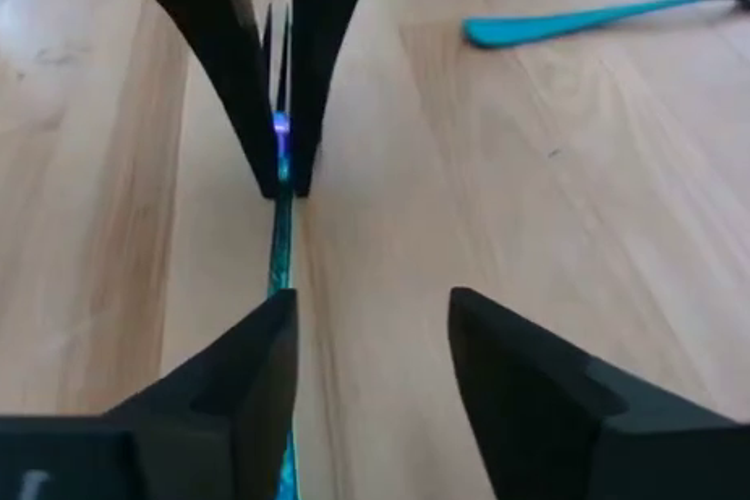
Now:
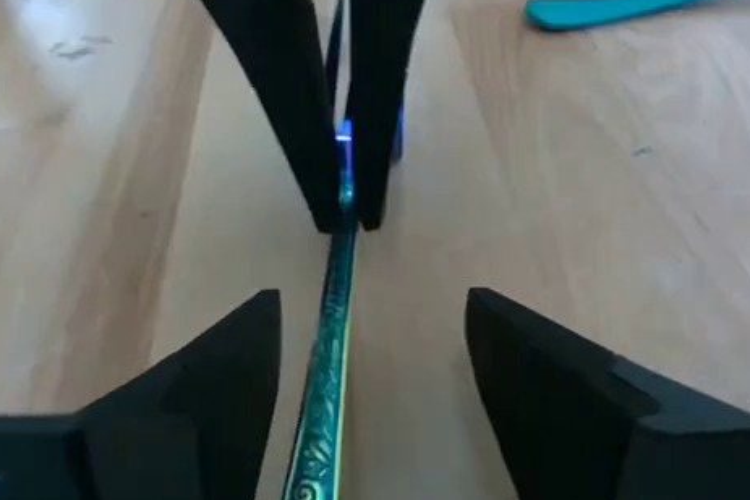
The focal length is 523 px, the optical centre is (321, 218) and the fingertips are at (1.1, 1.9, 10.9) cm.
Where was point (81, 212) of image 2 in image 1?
[88, 211]
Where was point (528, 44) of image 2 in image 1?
[465, 59]
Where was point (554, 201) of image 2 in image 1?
[485, 196]
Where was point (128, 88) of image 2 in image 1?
[116, 94]
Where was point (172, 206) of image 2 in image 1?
[169, 204]
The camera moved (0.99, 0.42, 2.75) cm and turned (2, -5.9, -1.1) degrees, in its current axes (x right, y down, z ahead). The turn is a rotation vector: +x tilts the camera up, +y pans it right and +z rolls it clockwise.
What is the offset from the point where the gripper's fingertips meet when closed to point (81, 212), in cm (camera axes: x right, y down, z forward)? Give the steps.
Same point in image 1: (88, 211)
Lens distortion: small
With the camera's turn undone = (88, 211) rotated by (-2, 5.9, 1.1) degrees = (150, 225)
Shift in x = 150 - 81 = 69 px
Pixels from centre = 150 - 321 = -171 px
Depth = (focal length × move right - pixels from centre × move ahead) / shift = (523 × 0.99 - (-171) × 2.75) / 69 = (517.77 - (-470.25)) / 69 = 988.02 / 69 = 14.3 cm
Right of the camera = (x - centre x) × depth / focal length = (81 - 321) × 14.3 / 523 = -6.6 cm
Down from the camera = (y - centre y) × depth / focal length = (212 - 218) × 14.3 / 523 = -0.2 cm
From the fingertips = (right, down, depth) - fingertips = (-6.6, -0.2, 14.3) - (1.1, 1.9, 10.9) = (-7.7, -2.1, 3.4) cm
If I closed now, would that point be between the fingertips? no
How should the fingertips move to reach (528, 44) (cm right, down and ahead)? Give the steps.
Same point in image 1: (465, 59)
Lens distortion: small
With the camera's turn undone = (465, 59) rotated by (-2, 5.9, 1.1) degrees = (526, 77)
Shift in y = 77 - 44 = 33 px
Pixels from centre = 77 - 218 = -141 px
Depth = (focal length × move down - pixels from centre × move ahead) / shift = (523 × 0.42 - (-141) × 2.75) / 33 = (219.66 - (-387.75)) / 33 = 607.41 / 33 = 18.4 cm
Right of the camera = (x - centre x) × depth / focal length = (528 - 321) × 18.4 / 523 = 7.3 cm
Down from the camera = (y - centre y) × depth / focal length = (44 - 218) × 18.4 / 523 = -6.1 cm
From the fingertips = (right, down, depth) - fingertips = (7.3, -6.1, 18.4) - (1.1, 1.9, 10.9) = (6.2, -8.0, 7.5) cm
If I closed now, would that point be between the fingertips? no
